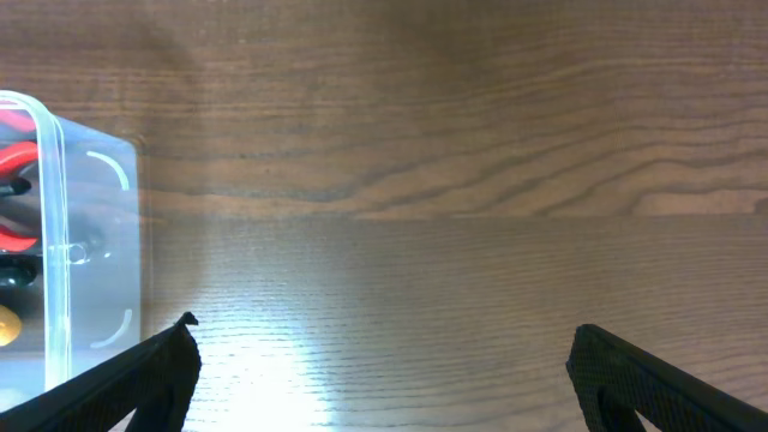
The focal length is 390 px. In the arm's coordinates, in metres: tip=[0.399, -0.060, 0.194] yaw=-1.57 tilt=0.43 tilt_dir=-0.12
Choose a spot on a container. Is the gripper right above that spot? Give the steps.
Container: pixel (91, 324)
Spot straight below the gripper: (365, 260)
Offset right in the picture ≈ -0.205 m
Offset up in the picture ≈ -0.050 m
Picture right, in the arm's axes = (cos(yaw), sin(yaw)) = (cos(-1.57), sin(-1.57)) = (0.001, -1.000)
Picture up, in the arm's axes = (-sin(yaw), cos(yaw)) = (1.000, 0.001)
Move = offset right × picture right + offset up × picture up = -0.205 × (0.001, -1.000) + (-0.050) × (1.000, 0.001) = (-0.050, 0.205) m
New position = tip + move = (0.399, -0.060) + (-0.050, 0.205) = (0.349, 0.145) m
Length of the move = √((-0.050)² + 0.205²) = 0.211 m
Lined up (within 0.02 m)? 0.211 ≥ 0.02, so no
